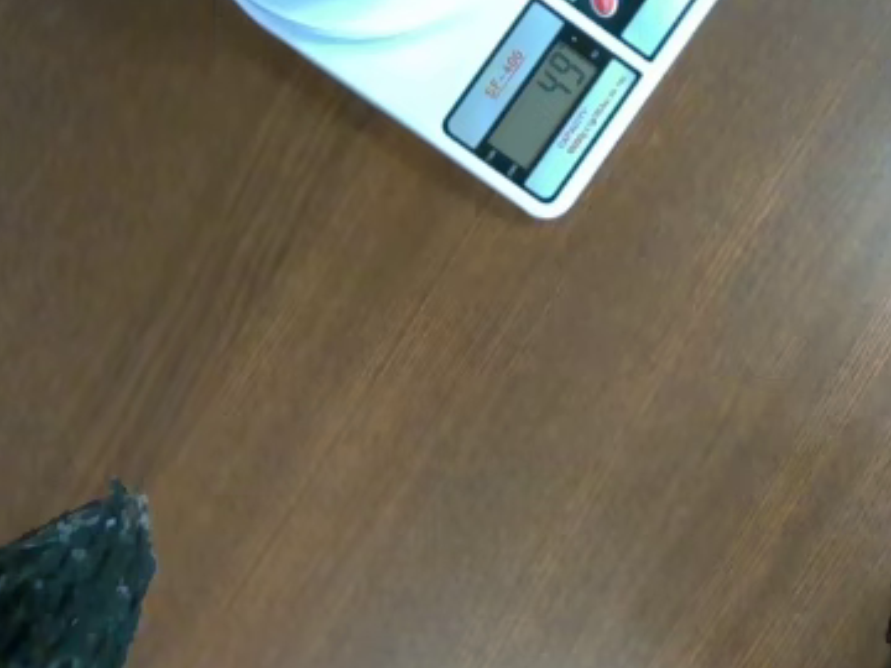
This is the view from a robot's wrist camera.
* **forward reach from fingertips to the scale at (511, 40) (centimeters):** 26.8
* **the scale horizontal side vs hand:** left
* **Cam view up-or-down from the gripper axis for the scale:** up
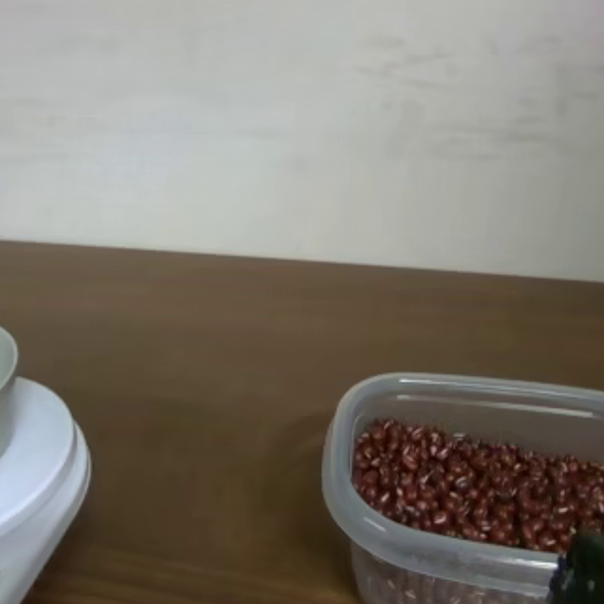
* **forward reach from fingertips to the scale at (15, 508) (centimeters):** 14.7
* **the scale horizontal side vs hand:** left
